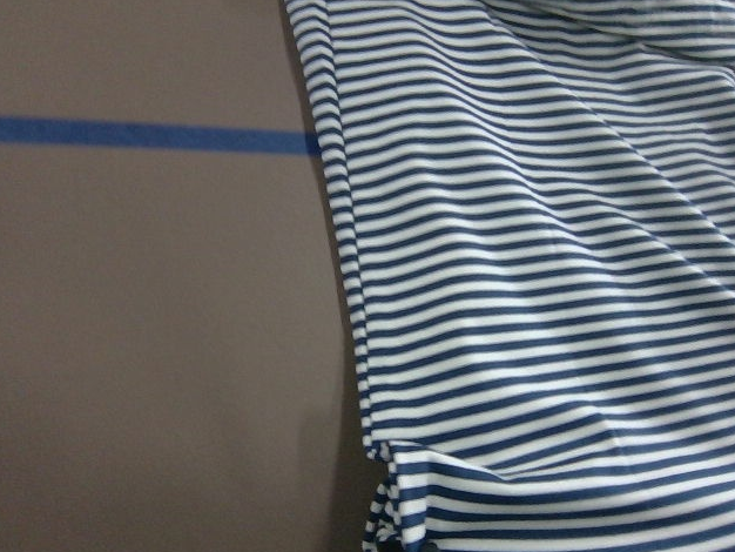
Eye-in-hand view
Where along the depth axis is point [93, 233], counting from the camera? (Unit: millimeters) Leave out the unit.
184
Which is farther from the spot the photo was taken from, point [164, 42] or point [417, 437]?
point [164, 42]
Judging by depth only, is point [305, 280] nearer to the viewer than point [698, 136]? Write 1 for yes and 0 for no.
1
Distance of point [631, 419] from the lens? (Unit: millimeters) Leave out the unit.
206
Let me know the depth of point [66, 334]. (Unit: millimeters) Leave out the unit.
171
